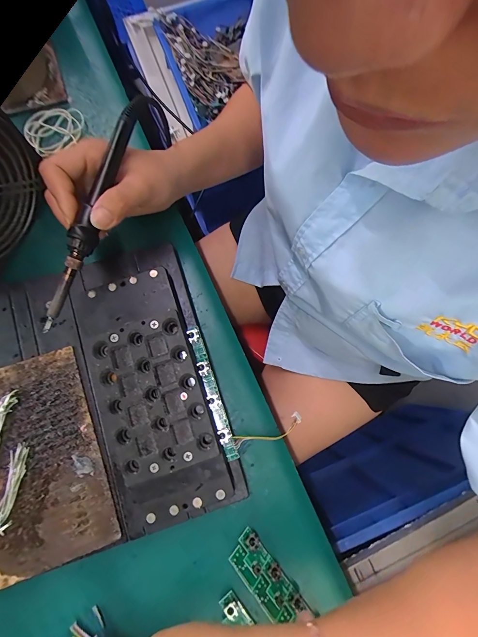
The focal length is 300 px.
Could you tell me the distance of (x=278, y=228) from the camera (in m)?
0.325

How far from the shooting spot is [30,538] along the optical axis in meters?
0.233

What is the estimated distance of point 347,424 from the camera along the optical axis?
469 millimetres

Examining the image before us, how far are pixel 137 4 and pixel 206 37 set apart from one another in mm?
193

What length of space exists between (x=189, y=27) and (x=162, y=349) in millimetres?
633

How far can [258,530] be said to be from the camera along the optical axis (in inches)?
11.02

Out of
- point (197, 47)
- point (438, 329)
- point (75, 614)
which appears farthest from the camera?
point (197, 47)

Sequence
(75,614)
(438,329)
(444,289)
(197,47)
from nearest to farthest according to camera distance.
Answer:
(444,289) → (438,329) → (75,614) → (197,47)

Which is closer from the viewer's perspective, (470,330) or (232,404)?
(470,330)

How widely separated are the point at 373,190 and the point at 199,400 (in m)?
0.210

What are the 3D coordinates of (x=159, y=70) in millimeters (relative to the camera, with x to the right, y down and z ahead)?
(-153, -475, 580)

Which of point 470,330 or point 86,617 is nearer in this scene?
point 470,330

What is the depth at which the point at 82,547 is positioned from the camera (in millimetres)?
237

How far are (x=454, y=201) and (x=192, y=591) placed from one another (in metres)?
0.347

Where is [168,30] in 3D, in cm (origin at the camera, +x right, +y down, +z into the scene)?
(-12.4, -50.9, 53.4)

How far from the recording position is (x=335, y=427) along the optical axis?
1.531 ft

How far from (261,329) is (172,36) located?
1.824 feet

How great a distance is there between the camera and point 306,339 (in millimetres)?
445

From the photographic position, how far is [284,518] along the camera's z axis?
285 millimetres

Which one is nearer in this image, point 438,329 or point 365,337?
point 438,329

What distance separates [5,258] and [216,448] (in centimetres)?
26.3

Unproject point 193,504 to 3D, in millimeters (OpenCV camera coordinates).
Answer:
(-37, 149, 242)

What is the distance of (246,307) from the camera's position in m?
0.480
